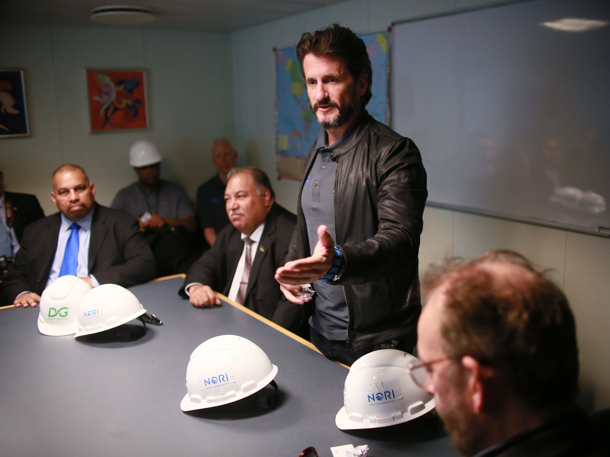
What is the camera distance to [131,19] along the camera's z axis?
13.0 ft

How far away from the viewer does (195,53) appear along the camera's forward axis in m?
5.27

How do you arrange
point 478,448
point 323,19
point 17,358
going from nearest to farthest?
point 478,448 → point 17,358 → point 323,19

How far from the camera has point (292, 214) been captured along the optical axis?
9.25 feet

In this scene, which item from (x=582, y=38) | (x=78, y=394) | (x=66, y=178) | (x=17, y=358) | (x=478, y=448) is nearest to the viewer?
(x=478, y=448)

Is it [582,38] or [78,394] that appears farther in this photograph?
[582,38]

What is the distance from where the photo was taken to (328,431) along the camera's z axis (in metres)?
1.35

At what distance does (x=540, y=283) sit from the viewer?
0.80 m

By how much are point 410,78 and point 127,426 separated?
2.68 metres

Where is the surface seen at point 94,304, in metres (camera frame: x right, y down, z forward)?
(-0.83, 0.30, 2.03)

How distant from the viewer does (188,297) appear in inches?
100

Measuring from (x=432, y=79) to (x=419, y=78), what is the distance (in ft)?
0.38

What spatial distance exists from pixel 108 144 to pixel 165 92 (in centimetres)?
77

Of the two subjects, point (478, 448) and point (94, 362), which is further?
point (94, 362)

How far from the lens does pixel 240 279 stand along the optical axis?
273cm

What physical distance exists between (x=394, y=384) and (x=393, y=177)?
628 mm

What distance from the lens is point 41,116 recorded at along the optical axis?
4.59 metres

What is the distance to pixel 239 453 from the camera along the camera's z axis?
129cm

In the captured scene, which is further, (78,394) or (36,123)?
(36,123)

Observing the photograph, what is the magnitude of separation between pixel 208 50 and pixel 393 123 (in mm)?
2708

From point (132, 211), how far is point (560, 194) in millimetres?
3644

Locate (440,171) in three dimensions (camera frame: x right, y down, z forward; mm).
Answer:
(844, -359, 3163)

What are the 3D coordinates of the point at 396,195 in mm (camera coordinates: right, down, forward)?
(277, -102, 1543)
